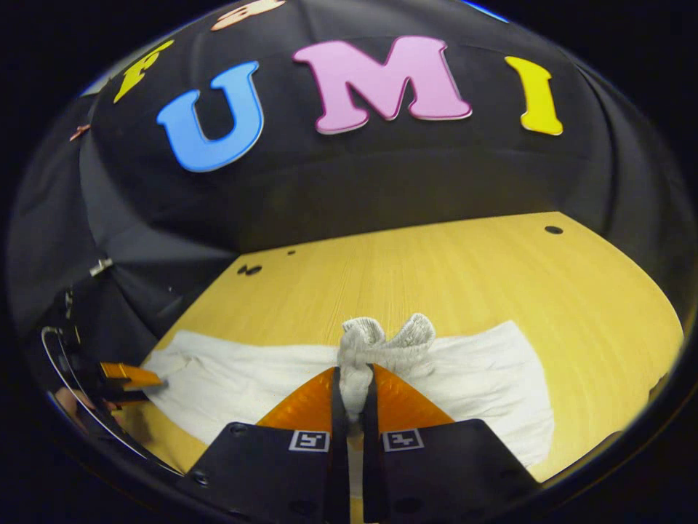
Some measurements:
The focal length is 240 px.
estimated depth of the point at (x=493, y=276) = 0.371 meters
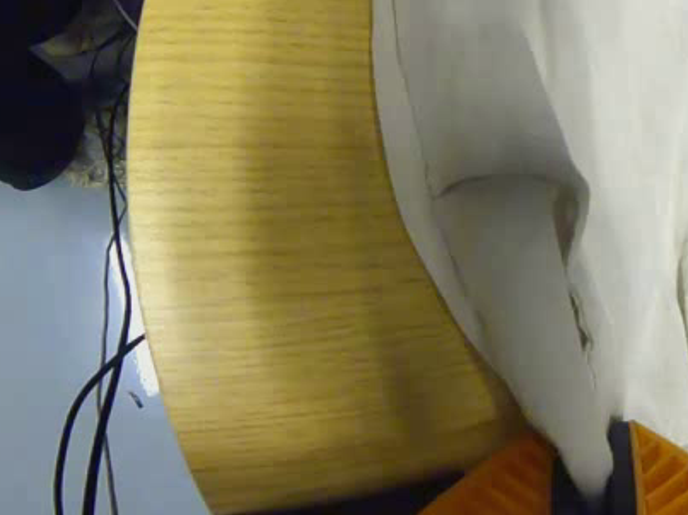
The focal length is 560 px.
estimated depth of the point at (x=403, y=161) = 0.150 meters
